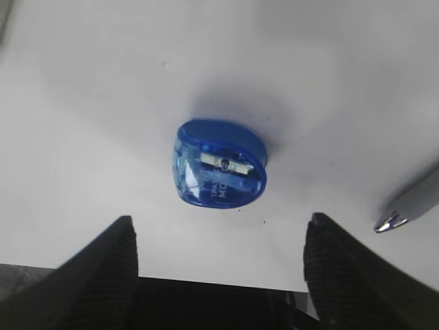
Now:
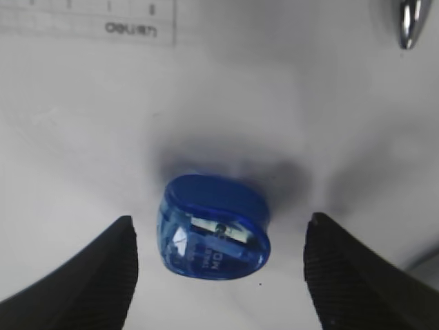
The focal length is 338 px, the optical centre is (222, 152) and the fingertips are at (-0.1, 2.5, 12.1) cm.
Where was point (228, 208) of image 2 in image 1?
[231, 143]
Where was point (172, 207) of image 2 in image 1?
[185, 144]
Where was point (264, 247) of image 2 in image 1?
[262, 176]
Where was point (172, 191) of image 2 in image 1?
[183, 130]
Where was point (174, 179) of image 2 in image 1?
[186, 122]
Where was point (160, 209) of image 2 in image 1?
[174, 148]
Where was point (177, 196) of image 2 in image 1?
[187, 134]
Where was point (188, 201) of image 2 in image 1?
[197, 137]
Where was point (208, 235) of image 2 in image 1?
[215, 169]
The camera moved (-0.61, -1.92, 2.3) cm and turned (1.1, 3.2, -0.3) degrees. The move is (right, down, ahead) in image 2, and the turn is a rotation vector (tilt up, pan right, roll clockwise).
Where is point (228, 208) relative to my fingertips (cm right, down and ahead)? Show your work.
Match in image 1: (231, 143)
Lens distortion: small
Without the rotation = (231, 143) rotated by (-1.1, -3.2, 0.3) degrees = (212, 149)
Shift in y = 149 − 208 = -59 px
Pixels from centre = 149 − 152 = -3 px
Depth = (focal length × move down − pixels from centre × move ahead) / shift = (338 × (-1.92) − (-3) × 2.3) / (-59) = (-648.96 − (-6.9)) / (-59) = -642.06 / (-59) = 10.9 cm
Right of the camera = (x − centre x) × depth / focal length = (228 − 222) × 10.9 / 338 = 0.2 cm
Down from the camera = (y − centre y) × depth / focal length = (208 − 152) × 10.9 / 338 = 1.8 cm
From the fingertips = (right, down, depth) − fingertips = (0.2, 1.8, 10.9) − (-0.1, 2.5, 12.1) = (0.3, -0.7, -1.2) cm
If I closed now, would that point be between the fingertips? maybe
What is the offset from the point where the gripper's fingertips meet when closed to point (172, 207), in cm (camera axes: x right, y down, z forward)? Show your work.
Match in image 1: (185, 144)
Lens distortion: small
Without the rotation = (185, 144) rotated by (-1.1, -3.2, 0.3) degrees = (166, 150)
Shift in y = 150 − 207 = -57 px
Pixels from centre = 150 − 152 = -2 px
Depth = (focal length × move down − pixels from centre × move ahead) / shift = (338 × (-1.92) − (-2) × 2.3) / (-57) = (-648.96 − (-4.6)) / (-57) = -644.36 / (-57) = 11.3 cm
Right of the camera = (x − centre x) × depth / focal length = (172 − 222) × 11.3 / 338 = -1.7 cm
Down from the camera = (y − centre y) × depth / focal length = (207 − 152) × 11.3 / 338 = 1.8 cm
From the fingertips = (right, down, depth) − fingertips = (-1.7, 1.8, 11.3) − (-0.1, 2.5, 12.1) = (-1.6, -0.7, -0.8) cm
If I closed now, would that point be between the fingertips? yes
